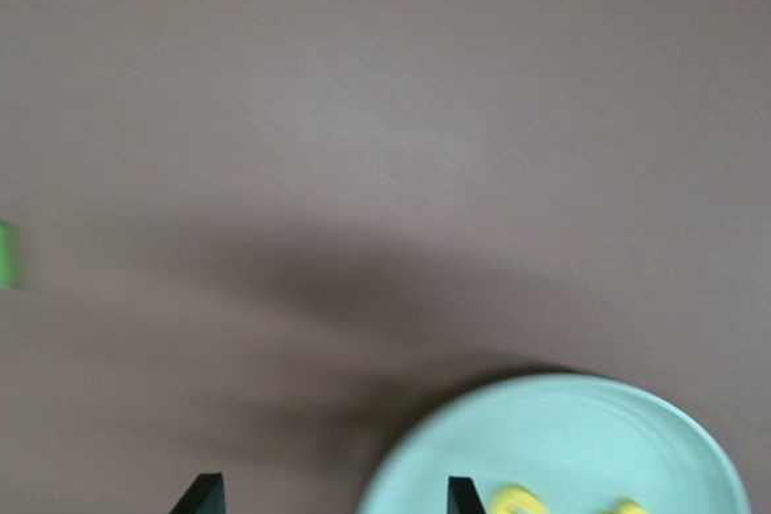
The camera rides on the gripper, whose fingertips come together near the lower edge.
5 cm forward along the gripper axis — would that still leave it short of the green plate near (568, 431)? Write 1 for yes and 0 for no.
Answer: 1
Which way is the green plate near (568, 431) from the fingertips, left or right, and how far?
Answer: right: 11.2 cm
